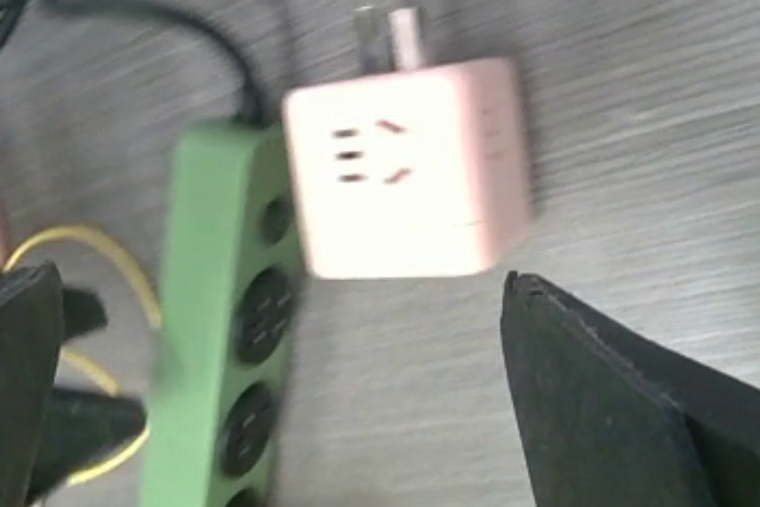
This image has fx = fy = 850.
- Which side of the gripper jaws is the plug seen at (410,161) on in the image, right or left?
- right
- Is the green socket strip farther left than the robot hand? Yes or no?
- yes
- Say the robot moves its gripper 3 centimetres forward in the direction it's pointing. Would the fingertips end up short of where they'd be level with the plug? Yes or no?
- yes
